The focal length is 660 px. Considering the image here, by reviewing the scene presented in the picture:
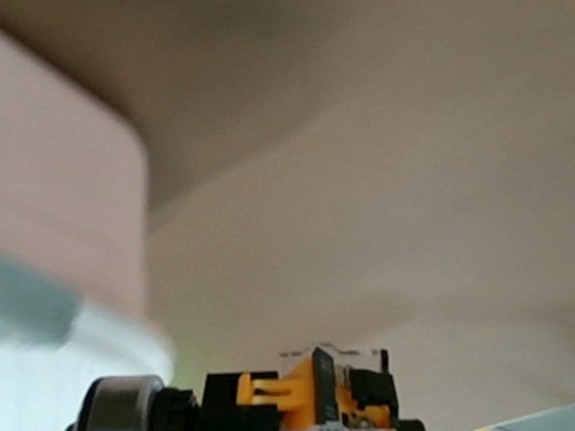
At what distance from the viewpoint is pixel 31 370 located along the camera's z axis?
0.278m

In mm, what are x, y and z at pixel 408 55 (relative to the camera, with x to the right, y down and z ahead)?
(62, -83, 341)

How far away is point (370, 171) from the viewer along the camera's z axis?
0.419 m

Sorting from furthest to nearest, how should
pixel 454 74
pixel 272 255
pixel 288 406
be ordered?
1. pixel 272 255
2. pixel 454 74
3. pixel 288 406

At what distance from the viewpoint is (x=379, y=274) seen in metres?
0.528

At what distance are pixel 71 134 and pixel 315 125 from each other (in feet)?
0.450

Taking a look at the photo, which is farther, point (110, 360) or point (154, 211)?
point (154, 211)

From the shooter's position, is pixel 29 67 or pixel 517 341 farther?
pixel 517 341

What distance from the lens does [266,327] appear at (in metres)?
0.602

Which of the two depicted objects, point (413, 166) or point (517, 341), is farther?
point (517, 341)

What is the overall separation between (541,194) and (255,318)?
26.8 cm

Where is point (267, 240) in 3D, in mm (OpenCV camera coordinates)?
(-14, 18, 484)

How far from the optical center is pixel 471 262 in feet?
1.691

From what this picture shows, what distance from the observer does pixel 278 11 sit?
0.317 m

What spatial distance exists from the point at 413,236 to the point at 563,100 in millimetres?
153

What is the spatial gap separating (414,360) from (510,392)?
0.541ft

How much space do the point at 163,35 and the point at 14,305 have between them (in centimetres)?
15.8

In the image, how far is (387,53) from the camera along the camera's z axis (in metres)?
0.340

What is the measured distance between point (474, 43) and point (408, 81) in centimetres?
4.0

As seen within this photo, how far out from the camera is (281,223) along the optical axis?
465 mm

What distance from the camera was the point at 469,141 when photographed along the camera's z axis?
39.7 cm

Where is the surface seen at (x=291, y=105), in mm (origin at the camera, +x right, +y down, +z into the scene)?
(2, -62, 370)

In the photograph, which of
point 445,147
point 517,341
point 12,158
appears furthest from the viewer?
point 517,341
